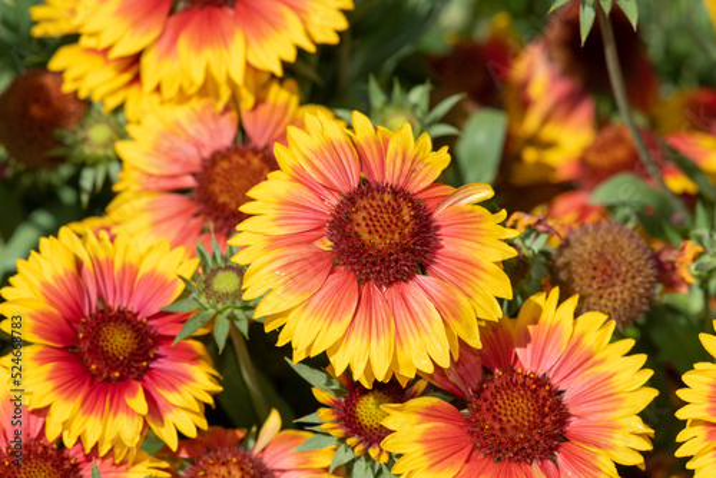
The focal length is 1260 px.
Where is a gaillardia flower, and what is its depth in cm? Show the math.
Pixel: (370, 249)
Edges: (238, 172), (479, 338)
Size in the image = sqrt((479 - 238)^2 + (338 - 172)^2) = 293 px
Real size: about 7.3 cm
Distance = focal length * real size / size in the image = 1260 * 7.3 / 293 = 31.4 cm
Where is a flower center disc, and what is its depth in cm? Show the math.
Pixel: (383, 233)
Edges: (331, 215), (434, 254)
Size in the image = sqrt((434 - 331)^2 + (254 - 215)^2) = 110 px
Real size: about 2.7 cm
Distance = focal length * real size / size in the image = 1260 * 2.7 / 110 = 30.9 cm
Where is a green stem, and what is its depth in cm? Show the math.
Pixel: (248, 372)
Edges: (232, 324), (264, 420)
Size in the image = sqrt((264 - 232)^2 + (420 - 324)^2) = 101 px
Real size: about 2.7 cm
Distance = focal length * real size / size in the image = 1260 * 2.7 / 101 = 33.7 cm
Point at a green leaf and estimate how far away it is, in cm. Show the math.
Pixel: (630, 193)
Edges: (594, 189), (669, 203)
Size in the image = sqrt((669 - 594)^2 + (203 - 189)^2) = 76 px
Real size: about 2.4 cm
Distance = focal length * real size / size in the image = 1260 * 2.4 / 76 = 39.8 cm
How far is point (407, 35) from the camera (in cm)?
44.5
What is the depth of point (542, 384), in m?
0.321
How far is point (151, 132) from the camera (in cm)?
38.5
